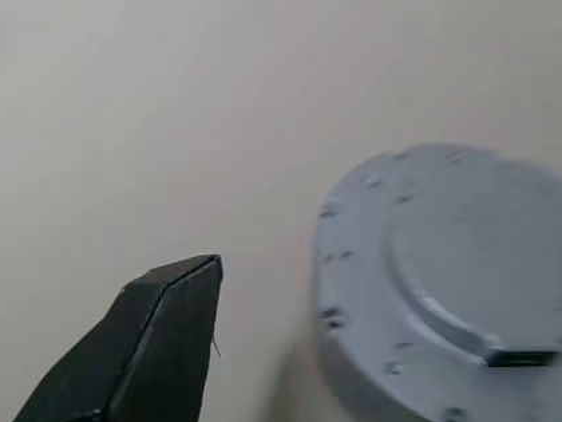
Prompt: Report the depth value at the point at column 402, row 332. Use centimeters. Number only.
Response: 10.6

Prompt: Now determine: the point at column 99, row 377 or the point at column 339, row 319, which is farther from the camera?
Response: point at column 339, row 319

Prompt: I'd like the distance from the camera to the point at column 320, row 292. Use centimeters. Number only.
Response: 11.3

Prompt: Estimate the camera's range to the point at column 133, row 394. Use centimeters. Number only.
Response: 6.5

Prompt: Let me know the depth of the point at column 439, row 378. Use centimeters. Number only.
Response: 10.0

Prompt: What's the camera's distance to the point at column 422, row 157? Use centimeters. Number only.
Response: 13.6

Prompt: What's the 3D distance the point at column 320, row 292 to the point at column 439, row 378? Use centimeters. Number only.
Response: 3.0

